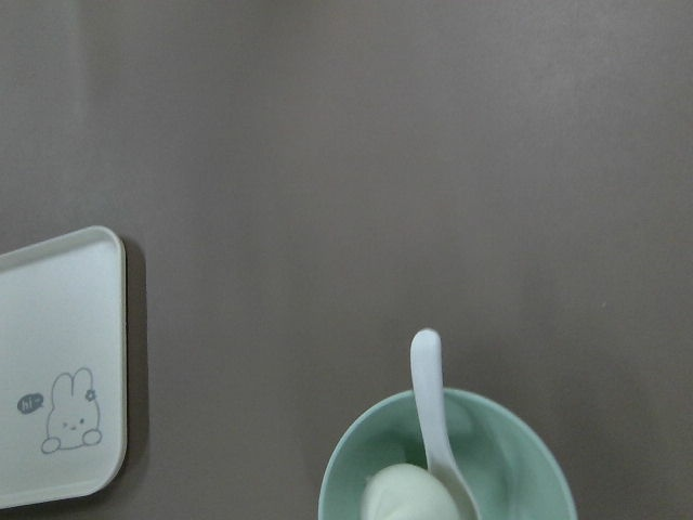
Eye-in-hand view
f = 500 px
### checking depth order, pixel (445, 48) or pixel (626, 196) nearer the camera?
Pixel (626, 196).

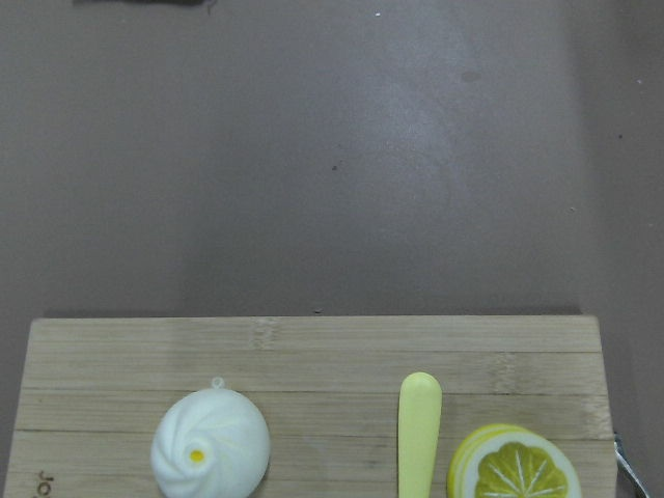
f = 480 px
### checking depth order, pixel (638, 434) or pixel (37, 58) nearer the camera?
Pixel (638, 434).

